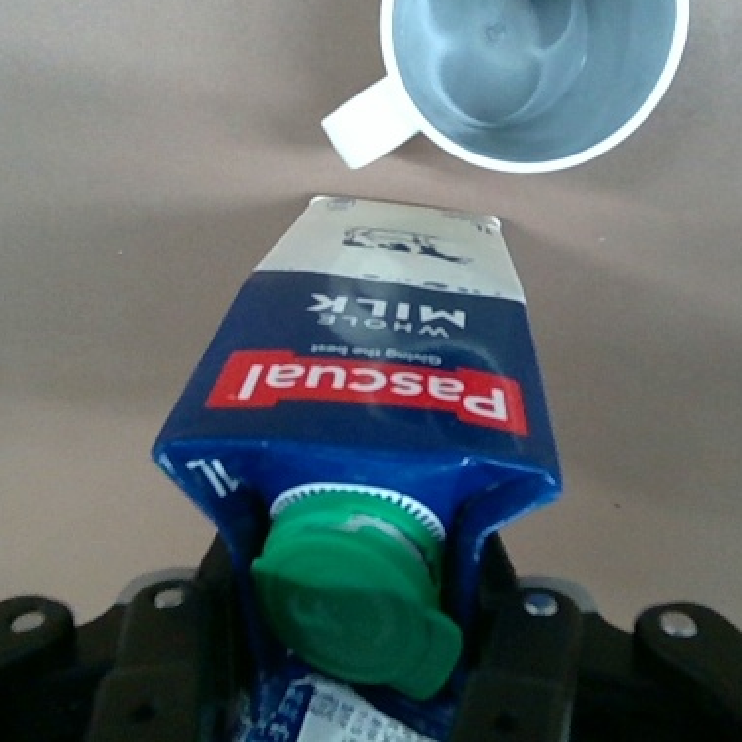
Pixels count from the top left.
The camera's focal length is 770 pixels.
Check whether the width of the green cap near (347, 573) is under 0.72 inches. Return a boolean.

False

